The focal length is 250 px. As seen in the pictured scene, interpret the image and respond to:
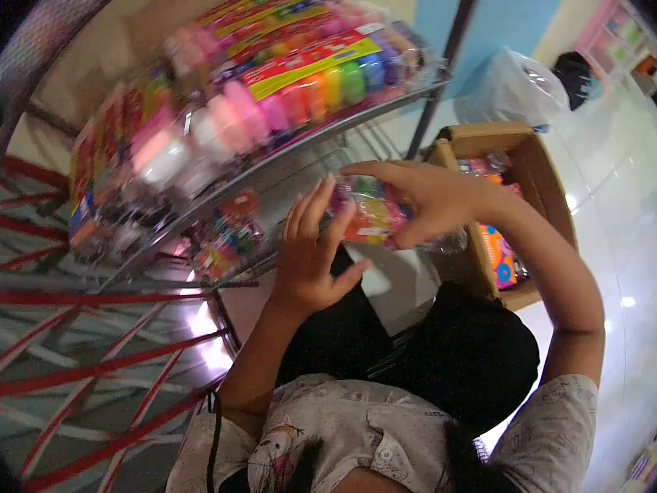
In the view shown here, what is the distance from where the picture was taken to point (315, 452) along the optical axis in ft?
0.59

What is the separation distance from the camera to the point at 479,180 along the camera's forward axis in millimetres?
200

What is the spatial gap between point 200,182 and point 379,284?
1.693 ft

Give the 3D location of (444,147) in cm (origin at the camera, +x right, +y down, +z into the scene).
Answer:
(23.2, -20.1, 44.3)

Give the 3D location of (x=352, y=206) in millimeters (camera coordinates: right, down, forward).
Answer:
(22, -37, 233)

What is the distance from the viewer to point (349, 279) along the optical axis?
279mm

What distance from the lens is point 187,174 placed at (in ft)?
0.63

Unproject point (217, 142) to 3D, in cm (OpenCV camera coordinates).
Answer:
(-8.1, -7.5, 15.9)

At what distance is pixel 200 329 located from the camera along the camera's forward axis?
693mm

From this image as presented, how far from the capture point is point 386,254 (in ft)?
2.62

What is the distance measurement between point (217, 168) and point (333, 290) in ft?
0.58

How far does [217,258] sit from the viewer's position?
1.366ft

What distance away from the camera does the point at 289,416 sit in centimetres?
22.7

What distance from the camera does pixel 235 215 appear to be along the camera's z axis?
1.363ft
